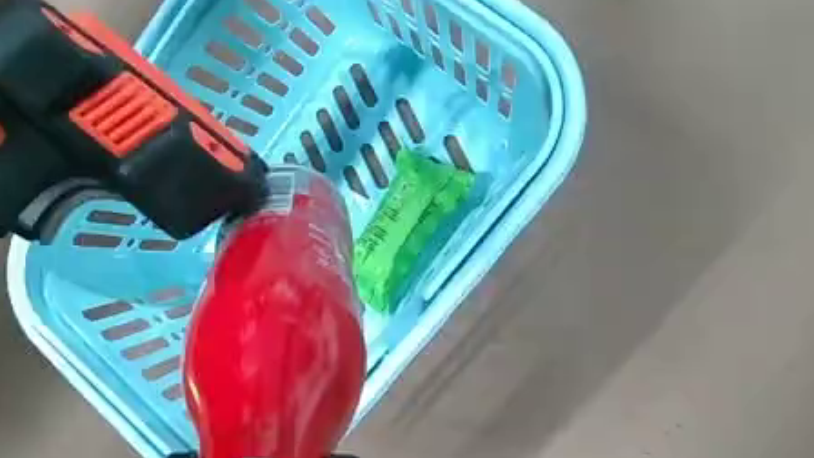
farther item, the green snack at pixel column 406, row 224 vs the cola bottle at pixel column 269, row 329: green snack
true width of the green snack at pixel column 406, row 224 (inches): 2
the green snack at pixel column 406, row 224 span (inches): 5
